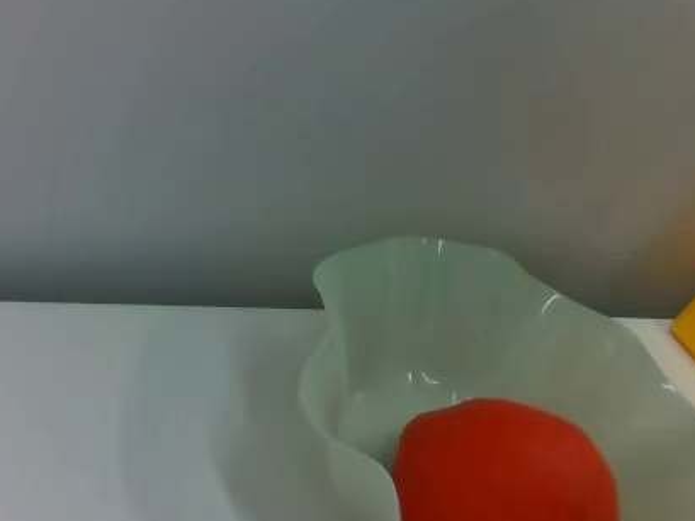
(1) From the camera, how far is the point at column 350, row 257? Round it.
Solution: around 41 cm
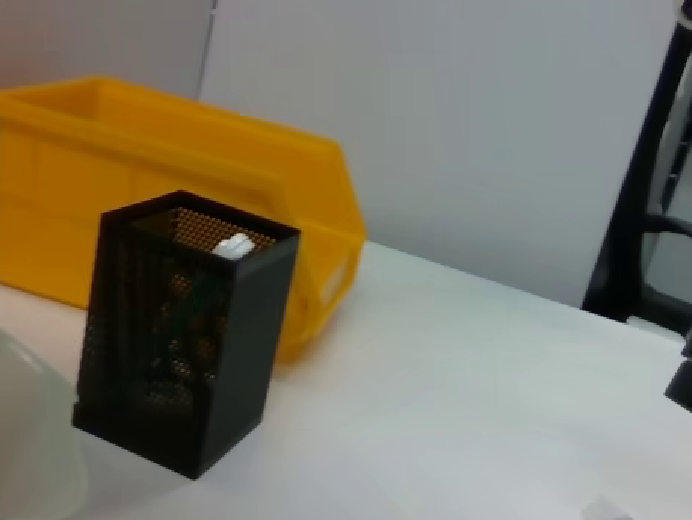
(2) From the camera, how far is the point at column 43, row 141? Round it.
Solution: around 53 cm
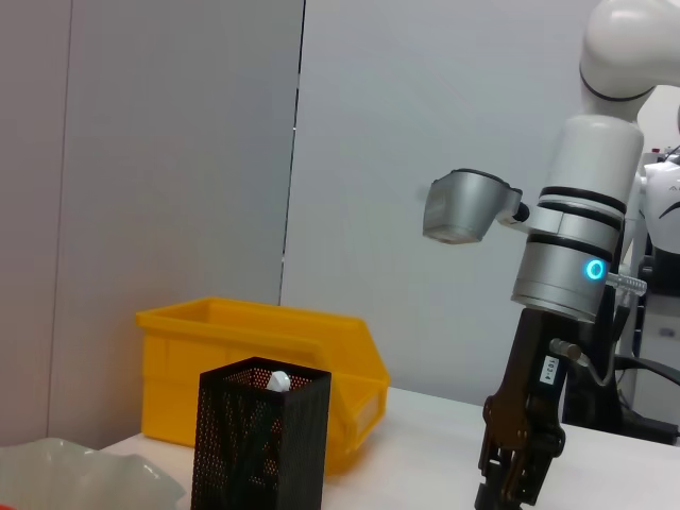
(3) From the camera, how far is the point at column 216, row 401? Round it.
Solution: around 45 cm
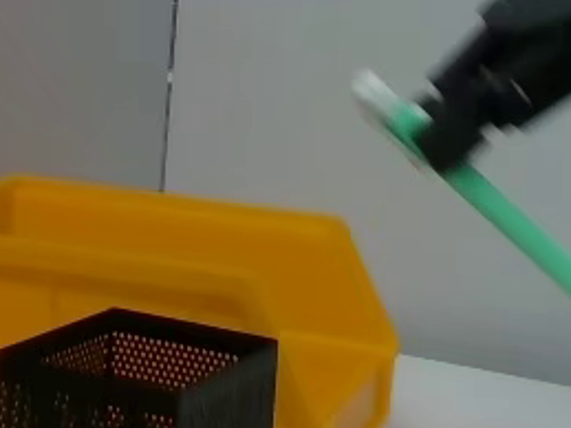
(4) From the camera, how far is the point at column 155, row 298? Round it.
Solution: around 56 cm
